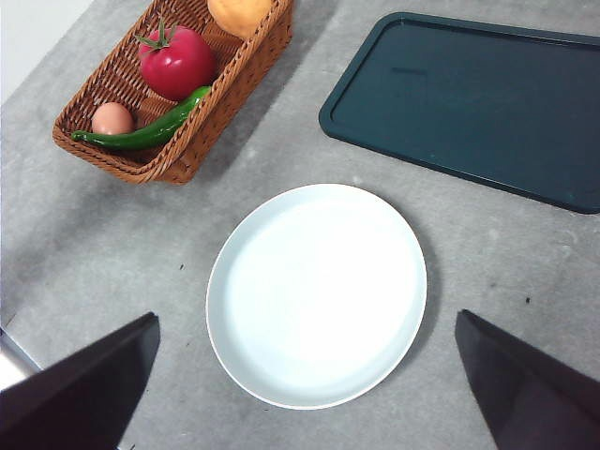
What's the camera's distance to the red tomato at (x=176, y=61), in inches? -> 18.0 in
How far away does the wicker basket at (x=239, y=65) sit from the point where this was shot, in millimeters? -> 426 mm
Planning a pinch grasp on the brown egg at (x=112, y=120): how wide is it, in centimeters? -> 4.4 cm
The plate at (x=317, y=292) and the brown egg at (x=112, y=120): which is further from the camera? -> the brown egg
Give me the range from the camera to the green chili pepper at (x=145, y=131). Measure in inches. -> 18.2 in
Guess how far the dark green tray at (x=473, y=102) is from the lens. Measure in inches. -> 15.0 in
